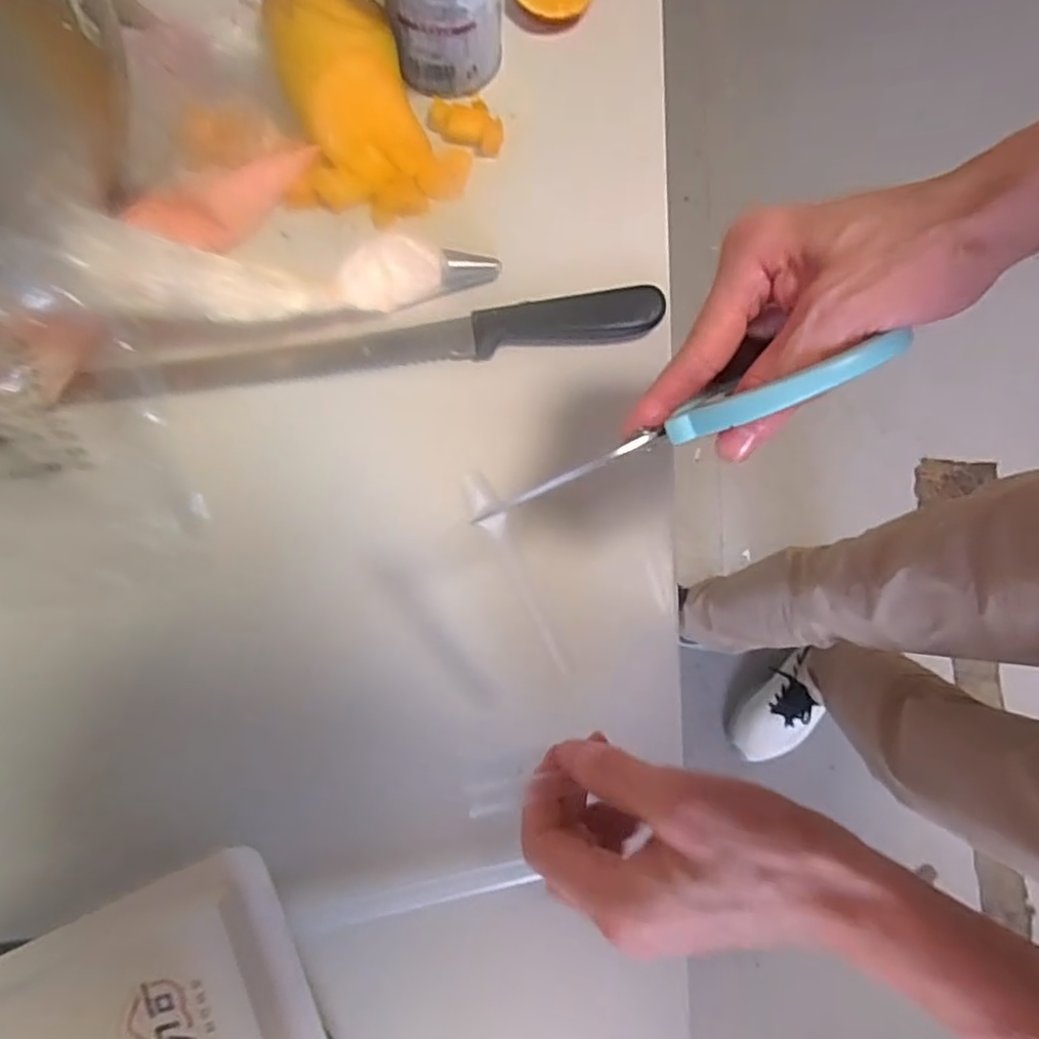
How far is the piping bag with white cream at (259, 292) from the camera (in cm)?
39.0
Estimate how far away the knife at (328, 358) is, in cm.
41.7
